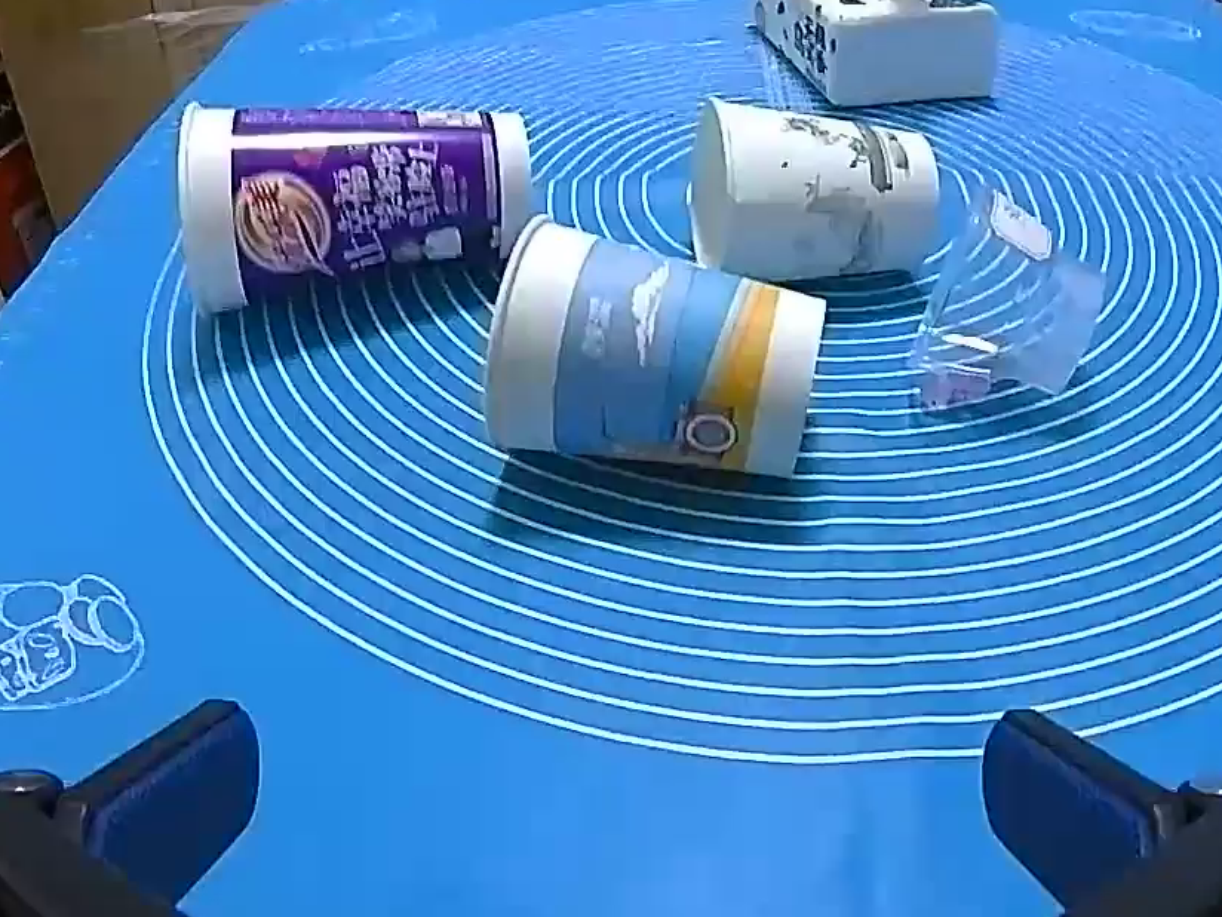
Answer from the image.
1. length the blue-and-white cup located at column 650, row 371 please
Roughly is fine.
9 cm
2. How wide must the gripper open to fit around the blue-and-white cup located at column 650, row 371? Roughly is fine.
6 cm
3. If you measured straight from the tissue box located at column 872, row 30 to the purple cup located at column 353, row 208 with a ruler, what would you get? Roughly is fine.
27 cm
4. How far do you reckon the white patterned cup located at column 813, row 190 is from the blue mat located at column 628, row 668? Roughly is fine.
18 cm
